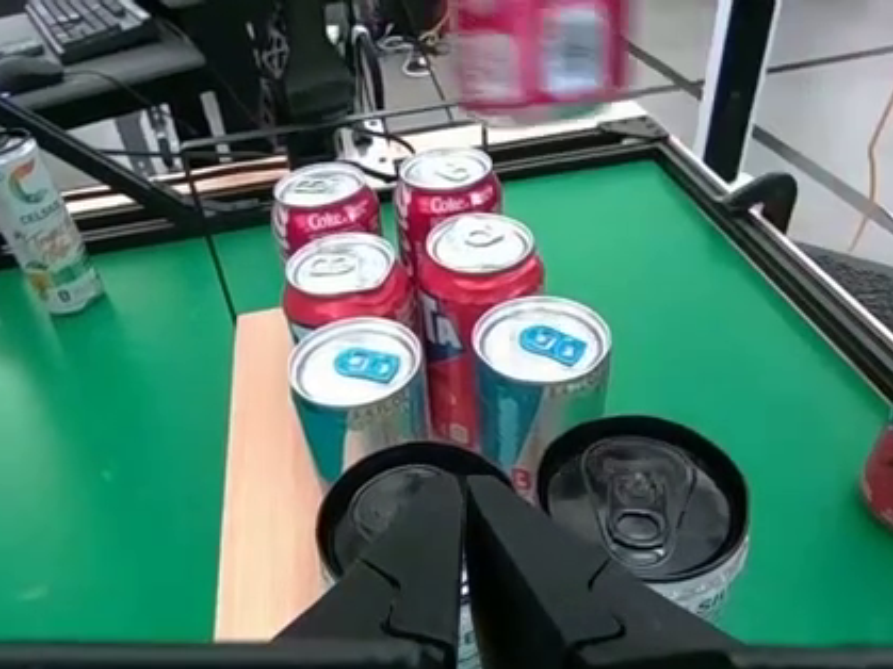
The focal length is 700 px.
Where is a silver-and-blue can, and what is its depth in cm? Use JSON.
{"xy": [359, 393], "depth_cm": 25.3}
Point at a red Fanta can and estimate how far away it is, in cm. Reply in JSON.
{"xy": [327, 203], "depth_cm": 39.0}
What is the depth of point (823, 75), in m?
3.081
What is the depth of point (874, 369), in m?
0.475
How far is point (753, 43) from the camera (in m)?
1.986
